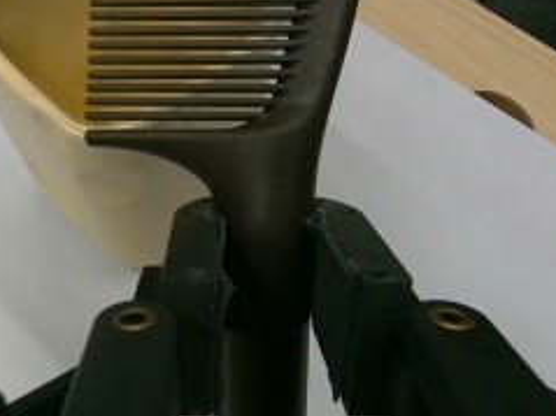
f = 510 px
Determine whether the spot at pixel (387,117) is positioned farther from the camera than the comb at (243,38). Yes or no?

yes

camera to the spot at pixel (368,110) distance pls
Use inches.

The camera sees the spot at pixel (368,110) at a depth of 11.1 inches.

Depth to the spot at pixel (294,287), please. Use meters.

The camera sees the spot at pixel (294,287) at a depth of 0.097 meters.

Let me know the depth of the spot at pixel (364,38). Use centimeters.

The camera sees the spot at pixel (364,38) at a depth of 30.6 centimeters.

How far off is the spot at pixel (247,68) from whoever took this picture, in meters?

From the lens, the spot at pixel (247,68) is about 0.095 meters away.

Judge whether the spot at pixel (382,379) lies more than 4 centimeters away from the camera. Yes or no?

yes

